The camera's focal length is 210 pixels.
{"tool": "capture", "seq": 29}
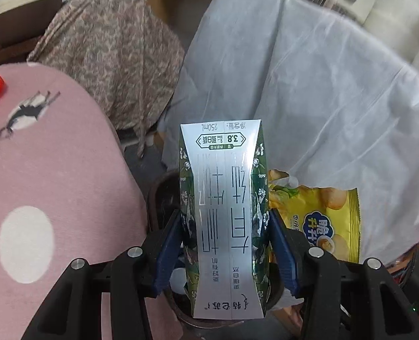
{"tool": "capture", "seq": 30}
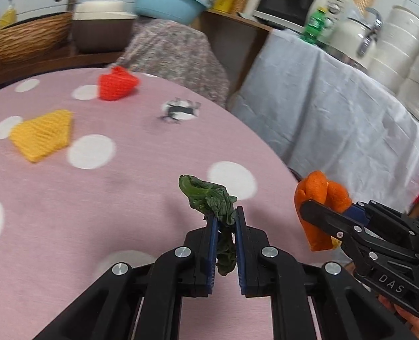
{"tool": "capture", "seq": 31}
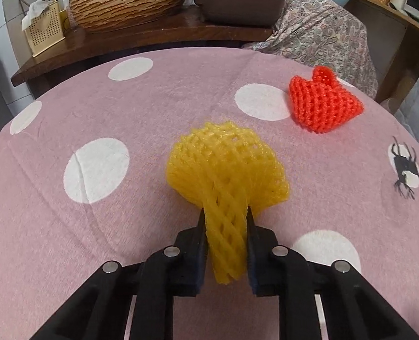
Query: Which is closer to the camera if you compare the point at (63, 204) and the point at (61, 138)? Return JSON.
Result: {"result": "point at (63, 204)"}
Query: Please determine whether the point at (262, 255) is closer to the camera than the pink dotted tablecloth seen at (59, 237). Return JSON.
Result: {"result": true}
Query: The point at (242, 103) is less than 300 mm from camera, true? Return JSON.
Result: {"result": true}
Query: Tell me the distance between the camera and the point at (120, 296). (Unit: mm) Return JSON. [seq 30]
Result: {"result_mm": 56}
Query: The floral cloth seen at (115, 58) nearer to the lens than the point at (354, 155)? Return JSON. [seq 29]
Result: {"result": false}
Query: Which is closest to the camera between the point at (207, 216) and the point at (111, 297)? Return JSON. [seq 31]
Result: {"result": "point at (111, 297)"}
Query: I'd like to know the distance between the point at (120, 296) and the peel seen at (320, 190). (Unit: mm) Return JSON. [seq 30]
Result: {"result_mm": 147}
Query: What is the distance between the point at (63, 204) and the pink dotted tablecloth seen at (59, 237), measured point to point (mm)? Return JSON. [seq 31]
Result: {"result_mm": 30}
